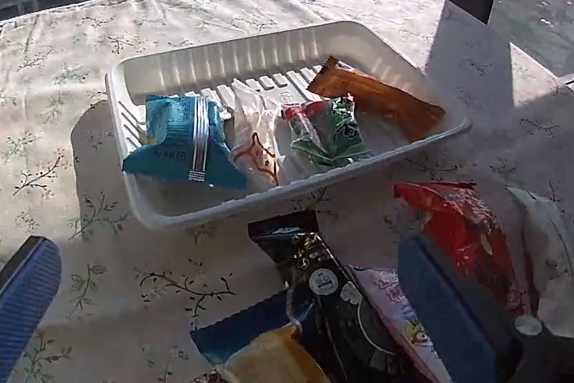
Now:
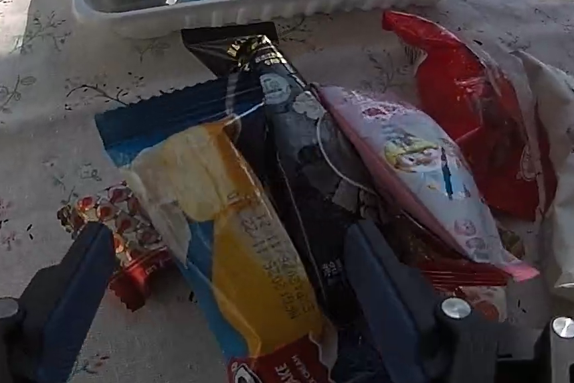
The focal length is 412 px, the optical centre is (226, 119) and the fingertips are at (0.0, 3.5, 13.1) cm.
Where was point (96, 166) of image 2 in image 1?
[182, 348]
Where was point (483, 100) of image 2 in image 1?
[477, 264]
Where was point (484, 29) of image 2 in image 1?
[477, 161]
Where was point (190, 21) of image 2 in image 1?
[240, 215]
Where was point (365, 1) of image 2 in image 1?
[377, 168]
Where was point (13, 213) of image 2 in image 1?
out of view
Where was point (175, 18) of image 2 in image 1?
[225, 216]
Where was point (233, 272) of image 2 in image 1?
out of view
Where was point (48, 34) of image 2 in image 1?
[104, 219]
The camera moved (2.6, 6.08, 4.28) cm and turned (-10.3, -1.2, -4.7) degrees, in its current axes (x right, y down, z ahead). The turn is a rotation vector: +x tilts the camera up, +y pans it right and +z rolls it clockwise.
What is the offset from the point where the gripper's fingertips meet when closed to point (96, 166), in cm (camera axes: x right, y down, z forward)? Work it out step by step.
Same point in image 1: (182, 348)
Lens distortion: too large to triangulate
Depth ~ 16.2 cm
Right of the camera ~ -5.3 cm
Down from the camera ~ 1.9 cm
From the fingertips = (right, down, depth) - fingertips = (-5.3, 1.9, 16.2) - (0.0, 3.5, 13.1) = (-5.3, -1.6, 3.1) cm
Between the fingers? no
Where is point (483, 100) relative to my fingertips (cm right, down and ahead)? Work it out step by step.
Same point in image 1: (477, 264)
Lens distortion: too large to triangulate
Depth ~ 13.9 cm
Right of the camera ~ 10.1 cm
Down from the camera ~ -0.7 cm
From the fingertips = (right, down, depth) - fingertips = (10.1, -0.7, 13.9) - (0.0, 3.5, 13.1) = (10.1, -4.2, 0.8) cm
Between the fingers? no
